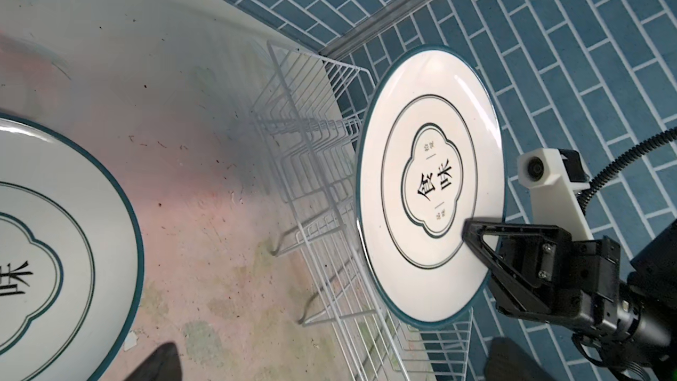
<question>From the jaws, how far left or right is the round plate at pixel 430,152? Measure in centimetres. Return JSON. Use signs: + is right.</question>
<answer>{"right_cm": 7.1}</answer>
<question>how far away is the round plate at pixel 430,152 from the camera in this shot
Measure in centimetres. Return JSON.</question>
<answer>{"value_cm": 25.0}</answer>
